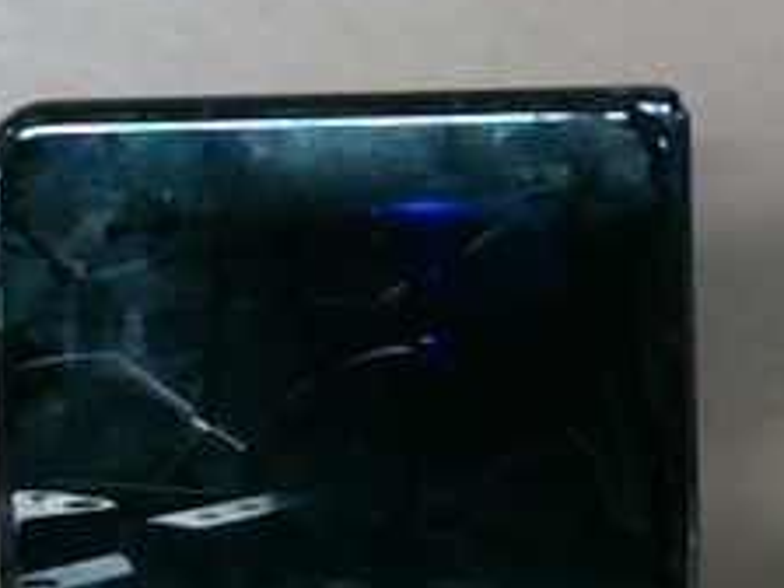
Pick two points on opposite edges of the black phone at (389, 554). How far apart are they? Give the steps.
True span ≈ 6.8 cm
Edges: (2, 563), (695, 548)
Apparent span = √((695 − 2)² + (563 − 548)²) = 693 px
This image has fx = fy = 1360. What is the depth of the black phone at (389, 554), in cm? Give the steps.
Distance from the camera = focal length × true span ÷ apparent span = 1360 × 6.8 ÷ 693 = 13.3 cm
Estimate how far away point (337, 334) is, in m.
0.129
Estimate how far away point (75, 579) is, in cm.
13.2
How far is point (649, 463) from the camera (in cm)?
13.0
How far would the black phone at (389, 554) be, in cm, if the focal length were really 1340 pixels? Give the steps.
Distance from the camera = focal length × true span ÷ apparent span = 1340 × 6.8 ÷ 693 = 13.1 cm
